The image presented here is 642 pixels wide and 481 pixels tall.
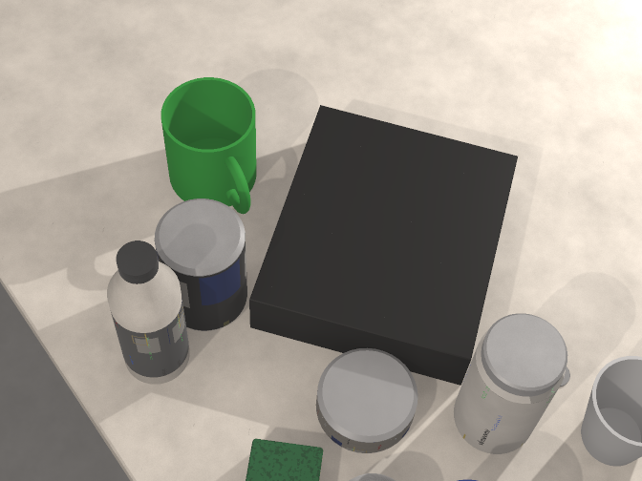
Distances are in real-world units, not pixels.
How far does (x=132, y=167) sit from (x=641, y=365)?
0.509 meters

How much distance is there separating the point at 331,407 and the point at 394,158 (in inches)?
9.73

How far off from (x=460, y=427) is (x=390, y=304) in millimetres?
119

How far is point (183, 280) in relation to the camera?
867 mm

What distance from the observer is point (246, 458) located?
0.890 meters

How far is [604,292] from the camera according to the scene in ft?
3.235

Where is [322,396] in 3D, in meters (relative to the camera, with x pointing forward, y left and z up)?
(0.884, -0.001, -0.130)

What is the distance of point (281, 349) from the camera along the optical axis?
0.942 meters

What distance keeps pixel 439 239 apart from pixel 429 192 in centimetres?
5.0

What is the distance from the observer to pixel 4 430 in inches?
63.94

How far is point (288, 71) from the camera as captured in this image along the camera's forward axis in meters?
1.105

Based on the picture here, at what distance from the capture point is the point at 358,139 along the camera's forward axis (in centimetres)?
99.5

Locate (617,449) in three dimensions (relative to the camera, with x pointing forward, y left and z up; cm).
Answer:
(85.0, -24.0, -16.9)

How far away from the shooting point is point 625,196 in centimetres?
104.3

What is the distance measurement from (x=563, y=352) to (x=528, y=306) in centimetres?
17.9

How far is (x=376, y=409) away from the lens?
34.64 inches

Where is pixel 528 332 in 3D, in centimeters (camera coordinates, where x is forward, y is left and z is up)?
(80.5, -15.9, -7.0)

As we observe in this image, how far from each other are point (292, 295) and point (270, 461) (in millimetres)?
141
